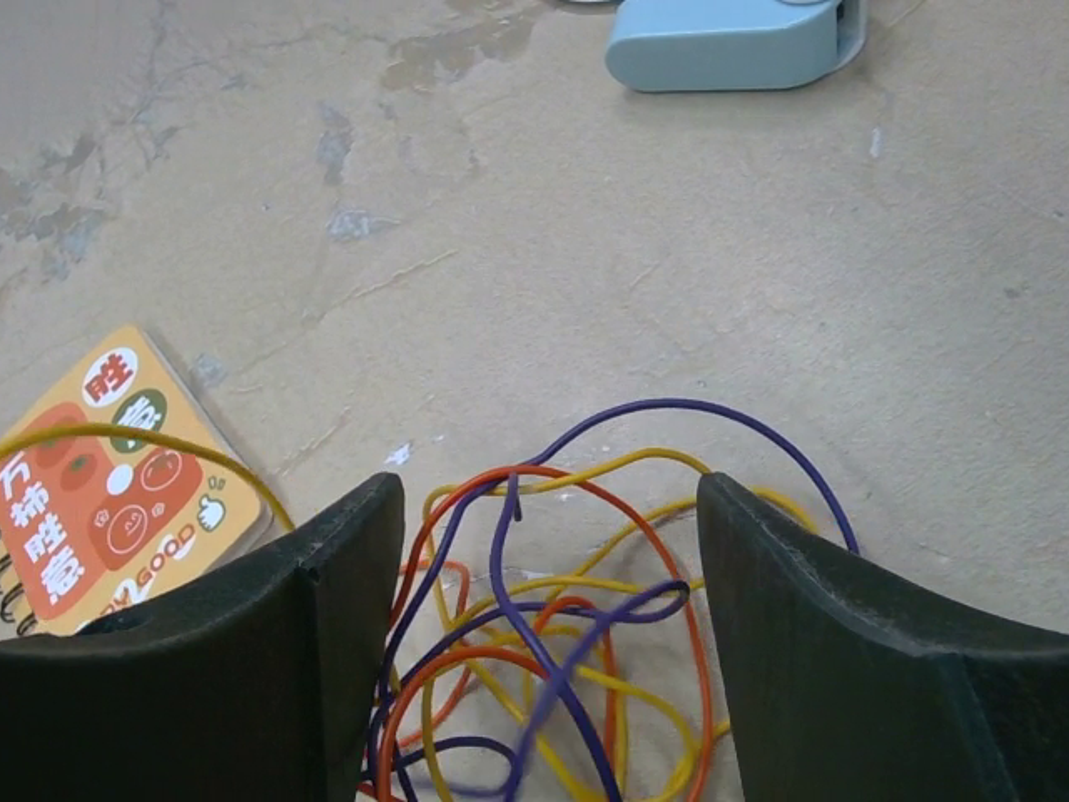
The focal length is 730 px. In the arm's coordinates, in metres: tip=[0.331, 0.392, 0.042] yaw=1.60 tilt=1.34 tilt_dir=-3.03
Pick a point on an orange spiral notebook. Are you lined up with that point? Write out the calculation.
Orange spiral notebook: pixel (112, 517)
Where the gripper would land if lowered vertically: (592, 525)
Error right in the image ≈ -0.146 m
Error up in the image ≈ 0.013 m
Image right, in the arm's axes = (cos(yaw), sin(yaw)) = (cos(1.60), sin(1.60)) = (-0.029, 1.000)
Image up, in the arm's axes = (-sin(yaw), cos(yaw)) = (-1.000, -0.029)
Move = error right · image right + error up · image up = -0.146 · (-0.029, 1.000) + 0.013 · (-1.000, -0.029) = (-0.009, -0.146) m
Goal = tip + move = (0.331, 0.392) + (-0.009, -0.146) = (0.322, 0.246) m
Distance to move = √((-0.009)² + (-0.146)²) = 0.146 m
Lined up (within 0.02 m)? 0.146 ≥ 0.02, so no
